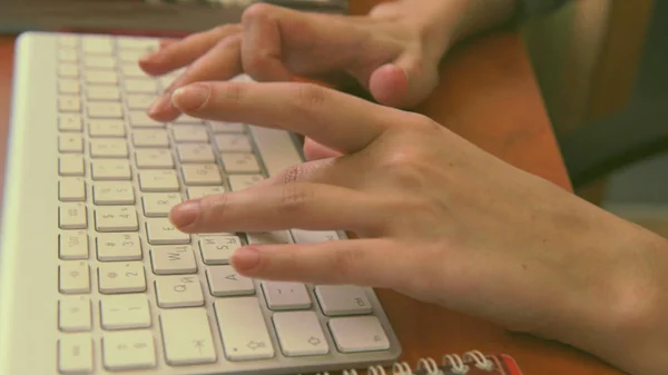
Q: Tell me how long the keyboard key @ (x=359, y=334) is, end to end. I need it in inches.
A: about 0.7 inches
